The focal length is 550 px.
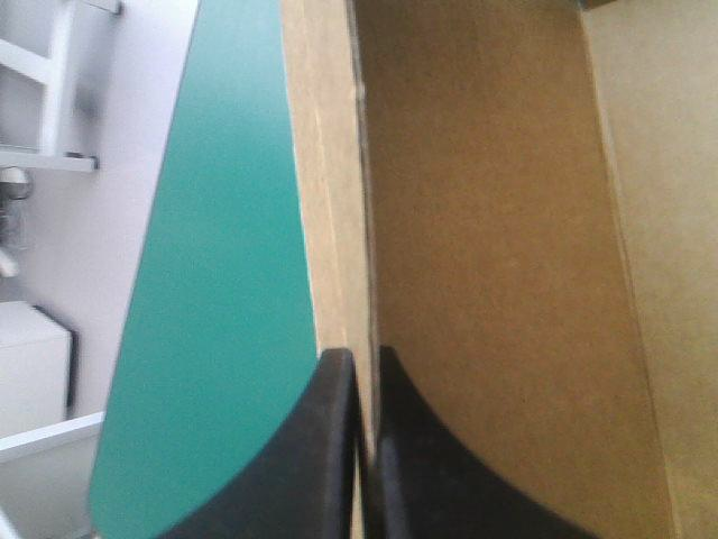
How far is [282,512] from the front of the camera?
6.3 centimetres

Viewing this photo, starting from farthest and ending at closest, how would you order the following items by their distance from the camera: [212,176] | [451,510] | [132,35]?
[132,35] > [212,176] > [451,510]

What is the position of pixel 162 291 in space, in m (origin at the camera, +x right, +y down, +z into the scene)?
(-0.170, 0.043, 0.492)

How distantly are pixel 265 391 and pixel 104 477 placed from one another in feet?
0.851

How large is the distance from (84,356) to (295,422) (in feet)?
7.724

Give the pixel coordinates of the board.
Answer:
(481, 225)

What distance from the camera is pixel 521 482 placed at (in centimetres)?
17.9

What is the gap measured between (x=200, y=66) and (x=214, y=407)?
277 mm

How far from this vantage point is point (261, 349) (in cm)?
41.9

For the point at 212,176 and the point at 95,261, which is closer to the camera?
the point at 212,176

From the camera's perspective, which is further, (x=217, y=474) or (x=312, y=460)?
(x=217, y=474)

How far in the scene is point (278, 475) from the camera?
0.072 m

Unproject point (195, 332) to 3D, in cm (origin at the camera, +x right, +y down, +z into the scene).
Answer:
(-13.3, 7.6, 46.7)

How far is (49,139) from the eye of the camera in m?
2.032

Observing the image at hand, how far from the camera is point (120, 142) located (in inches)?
76.94

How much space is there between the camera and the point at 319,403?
0.301 ft

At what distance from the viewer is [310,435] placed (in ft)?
0.271

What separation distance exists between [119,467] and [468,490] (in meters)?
0.566
